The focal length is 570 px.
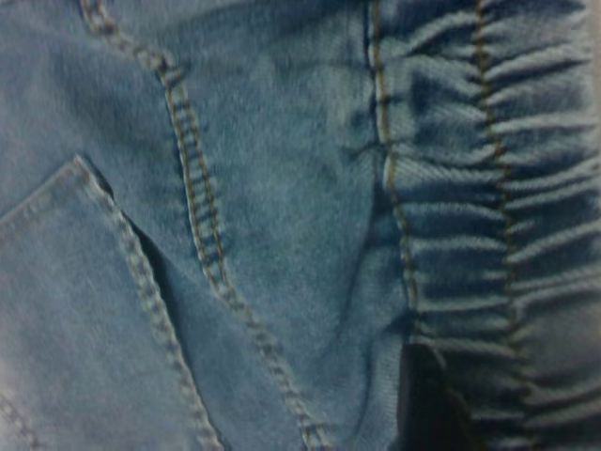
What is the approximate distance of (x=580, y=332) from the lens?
109 millimetres

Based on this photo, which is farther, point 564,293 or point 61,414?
point 61,414

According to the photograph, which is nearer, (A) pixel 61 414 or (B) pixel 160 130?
(B) pixel 160 130

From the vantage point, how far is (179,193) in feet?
0.547

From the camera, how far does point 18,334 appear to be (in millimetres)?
244

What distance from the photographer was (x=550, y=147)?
11.0 cm

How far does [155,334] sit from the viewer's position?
0.191 m

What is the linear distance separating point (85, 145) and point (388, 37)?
10.8 centimetres

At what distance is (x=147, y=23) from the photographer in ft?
0.512

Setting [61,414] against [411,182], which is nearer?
[411,182]

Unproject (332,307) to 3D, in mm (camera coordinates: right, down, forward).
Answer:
(9, 19, 143)

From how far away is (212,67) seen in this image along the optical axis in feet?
0.505

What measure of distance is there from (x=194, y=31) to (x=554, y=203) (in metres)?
0.098

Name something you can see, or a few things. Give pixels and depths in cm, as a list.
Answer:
- gathered waistband (497, 216): 11.6 cm

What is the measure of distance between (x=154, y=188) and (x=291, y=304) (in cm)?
5.7

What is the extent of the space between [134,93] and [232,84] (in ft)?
0.127

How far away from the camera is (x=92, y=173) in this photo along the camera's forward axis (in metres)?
0.186

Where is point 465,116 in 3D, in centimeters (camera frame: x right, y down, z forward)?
(3.4, -2.3, 11.6)
